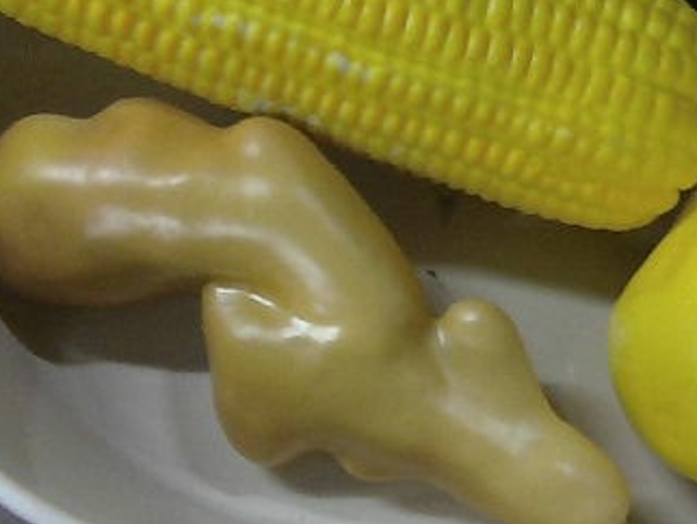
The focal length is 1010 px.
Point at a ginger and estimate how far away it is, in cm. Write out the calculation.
Pixel: (128, 202)
Edges: (232, 443), (384, 228)
Span in the image = sqrt((384 - 232)^2 + (443 - 228)^2) = 263 px
Actual span ≈ 4.7 cm
Depth = focal length * actual span / span in the image = 1010 * 4.7 / 263 = 18.0 cm
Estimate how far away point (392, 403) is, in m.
0.170
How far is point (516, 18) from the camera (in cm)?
18.1
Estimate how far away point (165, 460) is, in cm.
19.3
